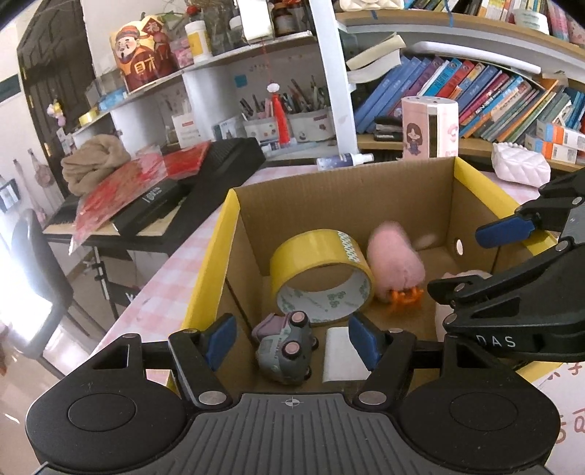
camera depth of the spot at [244, 189]:
255 mm
shallower of the spot at [86, 137] and the spot at [218, 153]:
the spot at [218, 153]
the spot at [254, 369] distance from lens:
202 mm
